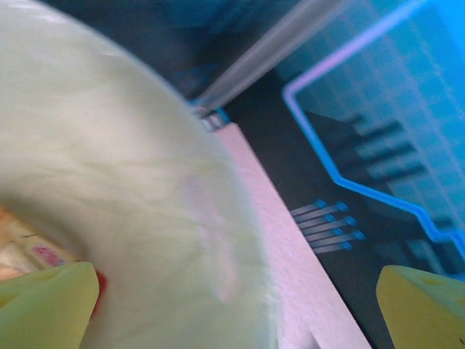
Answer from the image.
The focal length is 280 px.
The forward distance from the fingertips along the gripper's axis to the bin near (146, 182) is 0.122m.
Measured left/right from the fingertips, the bin near (146, 182) sits 0.070m to the left.
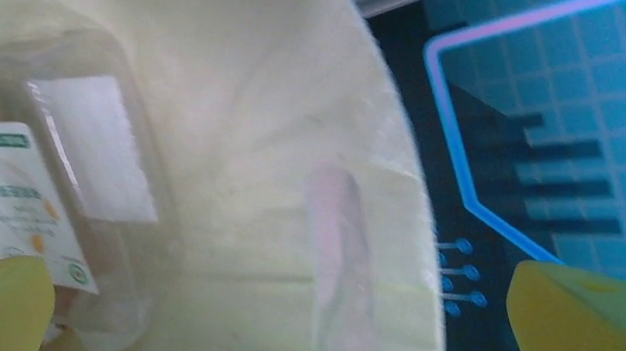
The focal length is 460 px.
The forward distance from the fingertips along the gripper's axis to the white-and-green label near (24, 202) is 0.098m.
Measured left/right from the fingertips, the white-and-green label near (24, 202) sits 0.116m to the left.
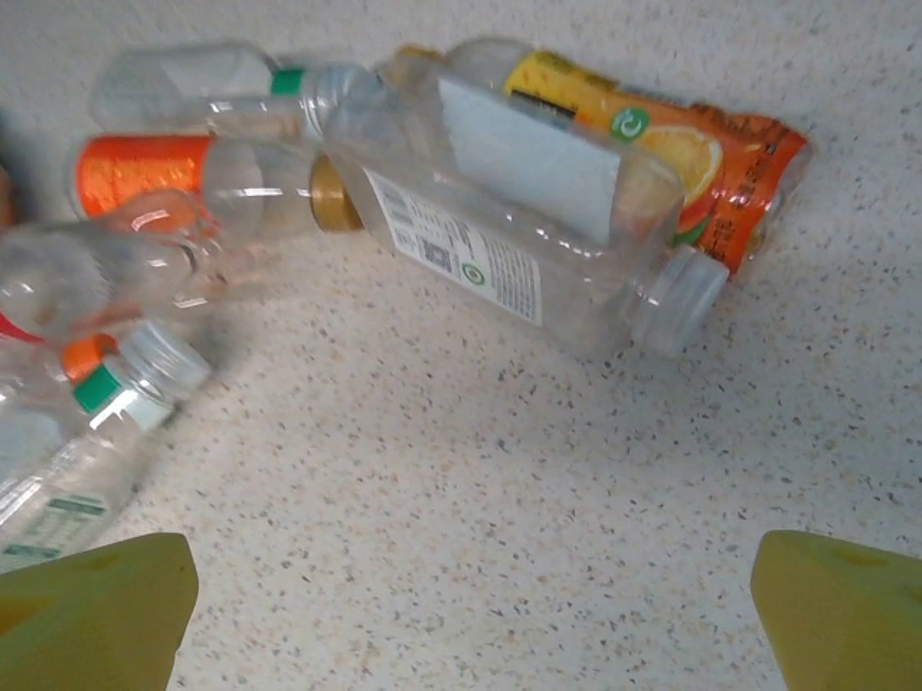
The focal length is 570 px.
The forward distance from the fingertips along the gripper's axis to the plastic bottles near (490, 245) is 0.144m.
Measured left/right from the fingertips, the plastic bottles near (490, 245) sit 0.008m to the right.
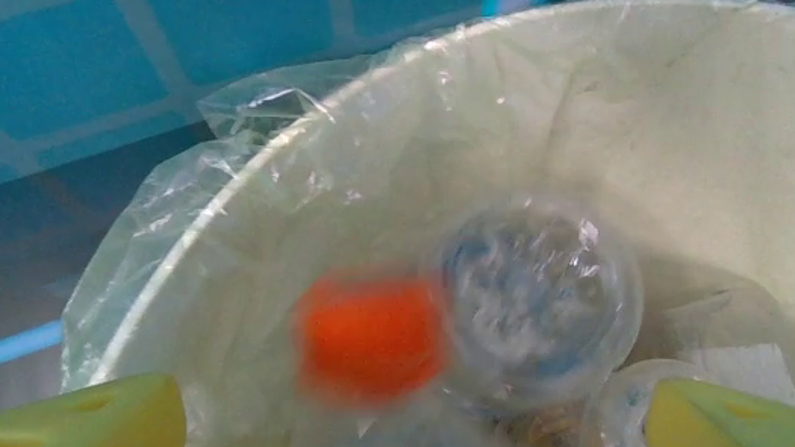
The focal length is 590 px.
The forward distance from the fingertips along the gripper's axis to the bin near (739, 131) is 0.105m.
Measured left/right from the fingertips, the bin near (739, 131) sits 0.101m to the right.
